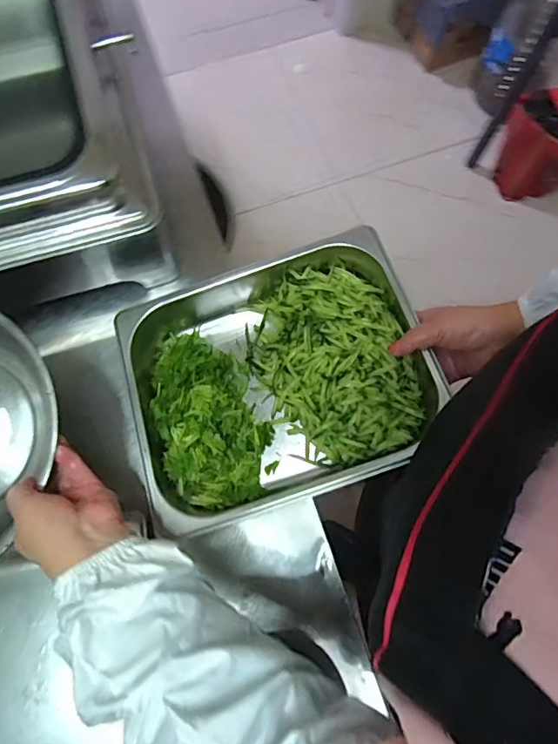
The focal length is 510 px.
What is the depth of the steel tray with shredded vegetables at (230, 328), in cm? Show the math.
Edge pixels: (142, 470), (438, 363)
Physical size: about 35.3 cm
Size in pixels = sqrt((438 - 142)^2 + (470 - 363)^2) = 315 px
Depth = focal length * physical size / size in pixels = 510 * 35.3 / 315 = 57.2 cm
